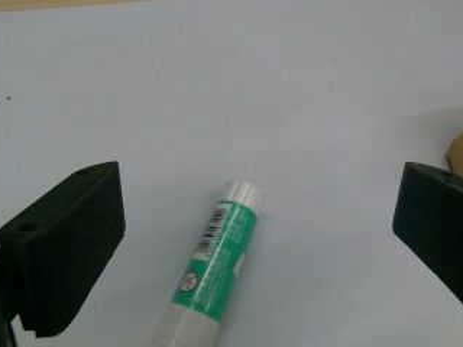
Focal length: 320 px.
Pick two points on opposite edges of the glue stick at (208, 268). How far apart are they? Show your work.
Real size ≈ 2.3 cm
Endpoints: (191, 260), (234, 280)
Size in the image = √((234 - 191)² + (280 - 260)²) = 47 px
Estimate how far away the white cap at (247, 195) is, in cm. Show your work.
Real size ≈ 2.2 cm
Endpoints: (225, 186), (262, 202)
Size in the image = √((262 - 225)² + (202 - 186)²) = 40 px
Distance from the camera = focal length × real size / size in the image = 320 × 2.2 / 40 = 17.6 cm
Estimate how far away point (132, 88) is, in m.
0.23
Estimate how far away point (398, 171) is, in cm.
21.9
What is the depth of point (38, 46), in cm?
24.3
